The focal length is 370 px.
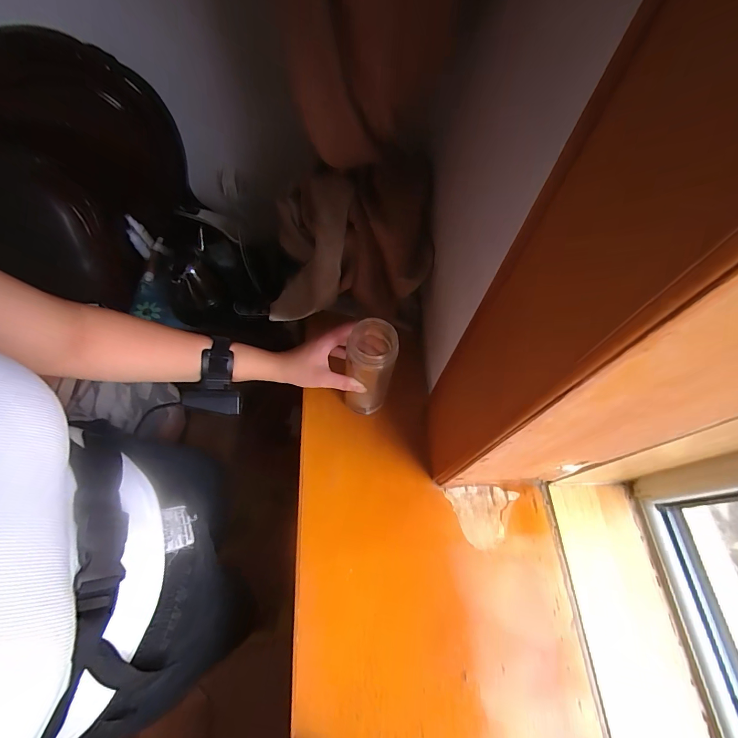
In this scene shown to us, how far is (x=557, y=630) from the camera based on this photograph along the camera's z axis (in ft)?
1.56

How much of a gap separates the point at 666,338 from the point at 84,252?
117.1cm

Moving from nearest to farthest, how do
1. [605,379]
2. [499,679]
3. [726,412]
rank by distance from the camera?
[605,379], [726,412], [499,679]

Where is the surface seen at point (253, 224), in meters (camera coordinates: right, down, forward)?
(-0.305, -0.380, 0.981)

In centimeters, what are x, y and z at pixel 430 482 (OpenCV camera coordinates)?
(9.0, 16.7, 55.1)

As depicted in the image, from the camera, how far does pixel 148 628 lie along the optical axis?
0.36m

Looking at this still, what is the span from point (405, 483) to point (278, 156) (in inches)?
27.72

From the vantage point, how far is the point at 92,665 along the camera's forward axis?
308mm

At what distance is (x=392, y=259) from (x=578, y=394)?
0.37m

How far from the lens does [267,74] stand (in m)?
0.62

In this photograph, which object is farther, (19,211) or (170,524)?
(19,211)

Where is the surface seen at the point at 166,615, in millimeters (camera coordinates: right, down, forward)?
(-206, 250, 377)

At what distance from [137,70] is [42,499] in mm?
874

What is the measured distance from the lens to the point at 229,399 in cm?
46.8

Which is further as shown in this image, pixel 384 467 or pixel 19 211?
pixel 19 211

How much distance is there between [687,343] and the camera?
0.607 ft

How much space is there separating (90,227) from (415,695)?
1148 millimetres

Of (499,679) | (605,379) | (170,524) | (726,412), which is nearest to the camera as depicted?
(605,379)

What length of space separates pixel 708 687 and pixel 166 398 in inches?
49.44

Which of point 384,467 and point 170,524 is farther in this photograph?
point 384,467

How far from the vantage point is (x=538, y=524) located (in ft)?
1.77

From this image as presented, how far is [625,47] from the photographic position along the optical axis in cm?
17.3

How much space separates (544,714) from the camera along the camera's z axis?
439mm
